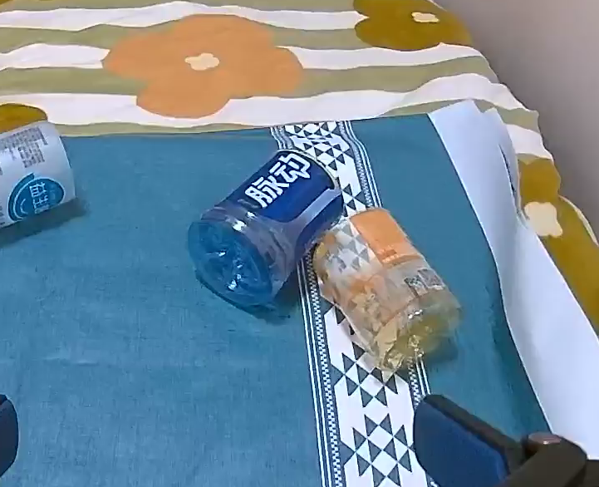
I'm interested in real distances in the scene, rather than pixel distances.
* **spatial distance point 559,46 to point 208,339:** 89.7cm
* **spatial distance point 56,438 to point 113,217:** 16.6cm
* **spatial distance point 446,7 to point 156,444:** 130.2cm
